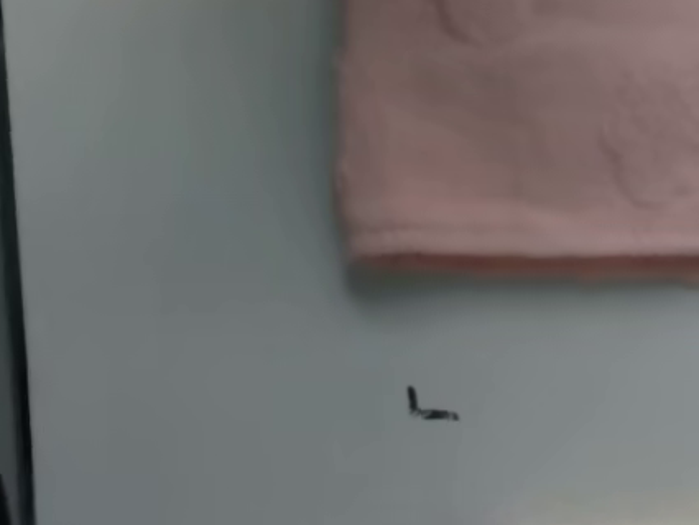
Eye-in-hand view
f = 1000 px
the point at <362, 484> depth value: 24.7 cm
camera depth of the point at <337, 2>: 26.0 cm
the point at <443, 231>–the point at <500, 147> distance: 2.6 cm
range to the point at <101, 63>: 27.0 cm
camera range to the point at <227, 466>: 25.3 cm
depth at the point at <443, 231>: 24.5 cm
